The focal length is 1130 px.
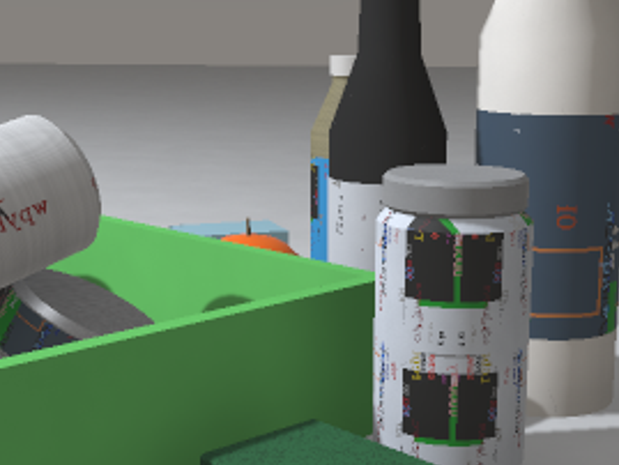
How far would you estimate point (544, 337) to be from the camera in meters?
0.553

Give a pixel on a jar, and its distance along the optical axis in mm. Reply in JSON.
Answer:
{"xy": [454, 316], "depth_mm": 453}

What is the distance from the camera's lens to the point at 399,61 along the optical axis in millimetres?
553

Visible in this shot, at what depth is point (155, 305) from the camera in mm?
656

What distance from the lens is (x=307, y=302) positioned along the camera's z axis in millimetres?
494

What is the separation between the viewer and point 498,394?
464 millimetres

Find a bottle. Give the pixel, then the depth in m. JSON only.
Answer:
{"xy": [562, 111], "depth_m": 0.533}

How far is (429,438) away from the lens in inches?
18.30

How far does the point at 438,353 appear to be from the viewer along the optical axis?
45.7 cm

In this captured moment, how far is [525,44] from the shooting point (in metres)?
0.533
